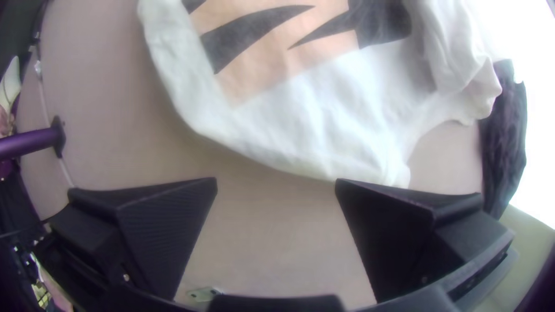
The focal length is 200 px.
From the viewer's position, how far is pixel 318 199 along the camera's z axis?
0.17 m

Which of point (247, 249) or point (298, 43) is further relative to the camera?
point (247, 249)

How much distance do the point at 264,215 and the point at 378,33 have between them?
0.659 ft

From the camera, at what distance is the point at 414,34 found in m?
0.15

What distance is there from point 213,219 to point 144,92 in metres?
0.14

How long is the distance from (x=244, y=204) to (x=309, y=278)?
129 mm

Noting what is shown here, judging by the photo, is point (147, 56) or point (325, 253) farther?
point (325, 253)

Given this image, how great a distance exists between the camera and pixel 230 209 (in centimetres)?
16.9

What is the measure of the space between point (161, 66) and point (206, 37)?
47 millimetres

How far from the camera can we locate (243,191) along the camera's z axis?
0.17m

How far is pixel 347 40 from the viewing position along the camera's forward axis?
0.15m

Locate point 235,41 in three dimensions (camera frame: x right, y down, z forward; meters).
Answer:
(-0.035, -0.075, 0.149)

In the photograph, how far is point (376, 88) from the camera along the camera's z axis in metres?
0.14

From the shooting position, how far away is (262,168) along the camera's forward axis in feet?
0.54

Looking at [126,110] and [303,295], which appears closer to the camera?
[126,110]

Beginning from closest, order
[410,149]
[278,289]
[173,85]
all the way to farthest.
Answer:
[173,85]
[410,149]
[278,289]

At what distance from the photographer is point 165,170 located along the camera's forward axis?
16.2 centimetres

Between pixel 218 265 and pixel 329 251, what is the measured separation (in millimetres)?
124

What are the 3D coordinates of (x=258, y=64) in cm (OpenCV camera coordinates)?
(-1.5, -5.0, 14.0)

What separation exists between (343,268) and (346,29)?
257mm

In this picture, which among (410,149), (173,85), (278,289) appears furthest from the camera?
(278,289)

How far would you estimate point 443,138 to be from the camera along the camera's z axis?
170 millimetres

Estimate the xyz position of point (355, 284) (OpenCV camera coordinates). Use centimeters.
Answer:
(10.3, 20.4, 19.3)
